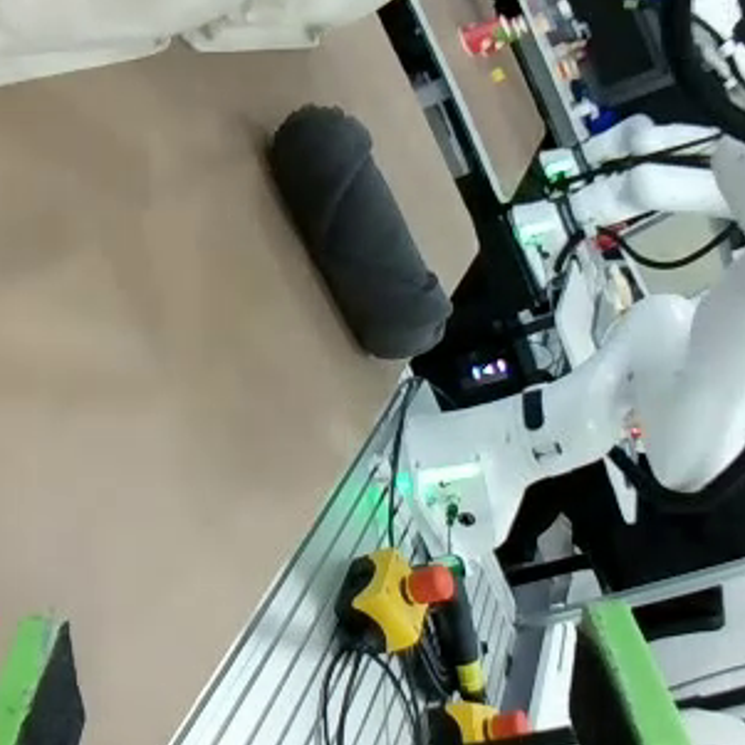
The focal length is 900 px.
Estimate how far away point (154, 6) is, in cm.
44.9
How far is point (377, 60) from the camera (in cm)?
103.4
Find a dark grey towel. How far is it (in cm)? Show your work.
Location: (394, 305)
Edges: (299, 113), (416, 353)
Size in the image = √((416 - 299)² + (353 - 113)²) = 267 px
Actual size ≈ 20.9 cm
Distance = focal length · actual size / size in the image = 900 · 20.9 / 267 = 70.4 cm
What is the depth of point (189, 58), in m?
0.622
